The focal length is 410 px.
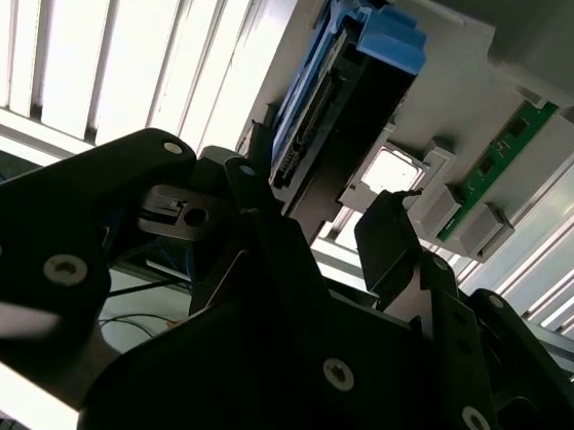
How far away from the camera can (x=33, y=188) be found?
0.247 feet

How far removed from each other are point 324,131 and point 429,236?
19.6 cm

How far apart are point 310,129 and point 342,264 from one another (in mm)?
240

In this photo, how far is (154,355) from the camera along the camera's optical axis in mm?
62

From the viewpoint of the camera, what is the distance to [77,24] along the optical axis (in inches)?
9.89

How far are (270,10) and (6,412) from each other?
9.27 inches

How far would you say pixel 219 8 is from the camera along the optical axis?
0.241 meters

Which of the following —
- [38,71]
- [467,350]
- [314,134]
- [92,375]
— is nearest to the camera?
[92,375]

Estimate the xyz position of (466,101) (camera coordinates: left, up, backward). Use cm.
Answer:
(-11.4, 7.2, -25.3)

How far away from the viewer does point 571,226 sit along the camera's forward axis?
12.07 inches

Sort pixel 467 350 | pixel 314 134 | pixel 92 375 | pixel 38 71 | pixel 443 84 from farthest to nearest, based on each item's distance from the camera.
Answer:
1. pixel 38 71
2. pixel 443 84
3. pixel 314 134
4. pixel 467 350
5. pixel 92 375

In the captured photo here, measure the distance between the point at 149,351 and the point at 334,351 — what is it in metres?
0.029

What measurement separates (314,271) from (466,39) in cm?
21.3

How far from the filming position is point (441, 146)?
26.5 cm

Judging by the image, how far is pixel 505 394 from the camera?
0.095 meters

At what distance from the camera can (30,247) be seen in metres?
0.064

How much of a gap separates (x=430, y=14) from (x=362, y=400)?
0.750ft

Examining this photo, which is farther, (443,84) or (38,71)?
(38,71)

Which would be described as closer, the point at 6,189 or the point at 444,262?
the point at 6,189

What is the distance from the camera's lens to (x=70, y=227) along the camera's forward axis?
7.1 centimetres

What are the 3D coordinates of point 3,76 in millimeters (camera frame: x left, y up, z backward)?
(193, 95, -274)

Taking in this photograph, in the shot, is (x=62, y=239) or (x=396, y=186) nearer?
(x=62, y=239)

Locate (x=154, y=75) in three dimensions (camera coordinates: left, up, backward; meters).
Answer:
(0.087, 0.092, -0.266)
